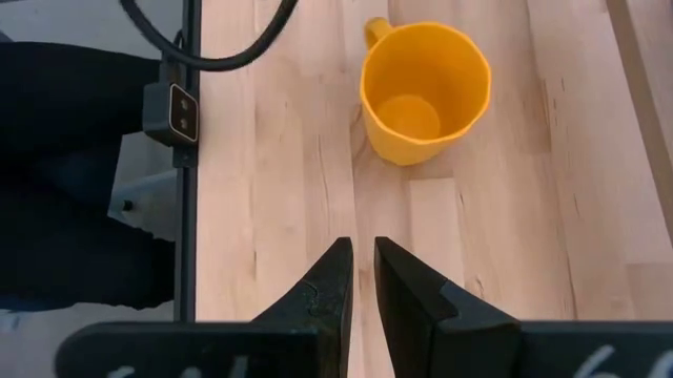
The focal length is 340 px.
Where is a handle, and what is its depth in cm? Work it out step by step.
Position in the image: (376, 27)
Opposite edges: (365, 38), (386, 20)
Size in pixels = sqrt((386 - 365)**2 + (38 - 20)**2) = 28 px
Physical size ~ 2.2 cm
Depth = focal length * physical size / size in pixels = 340 * 2.2 / 28 = 26.7 cm
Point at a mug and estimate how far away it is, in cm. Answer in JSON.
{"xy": [426, 69], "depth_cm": 26.5}
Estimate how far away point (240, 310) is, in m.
0.305
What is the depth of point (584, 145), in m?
0.314
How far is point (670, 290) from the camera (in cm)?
28.9
